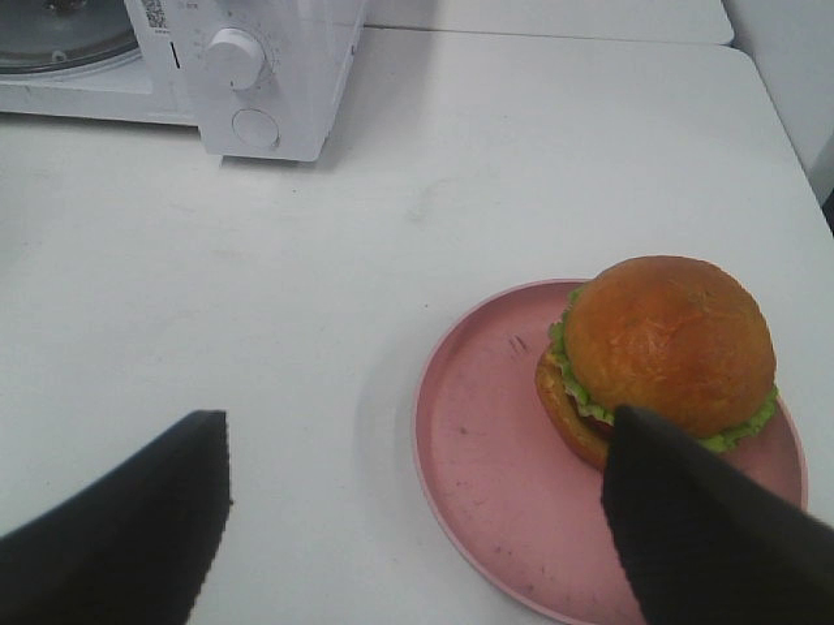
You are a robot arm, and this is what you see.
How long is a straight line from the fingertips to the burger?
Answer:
223 millimeters
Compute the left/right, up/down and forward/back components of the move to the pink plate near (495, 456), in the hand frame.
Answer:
50 millimeters to the right, then 151 millimeters down, then 211 millimeters forward
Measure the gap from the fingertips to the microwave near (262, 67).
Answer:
396 millimeters
